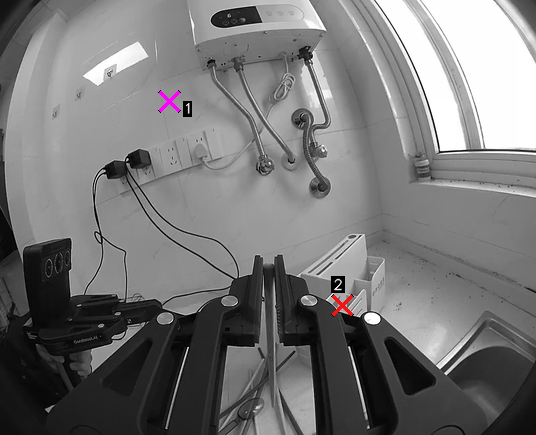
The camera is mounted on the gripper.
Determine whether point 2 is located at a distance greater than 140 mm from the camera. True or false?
true
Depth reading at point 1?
approx. 487 mm
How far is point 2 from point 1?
approx. 636 mm
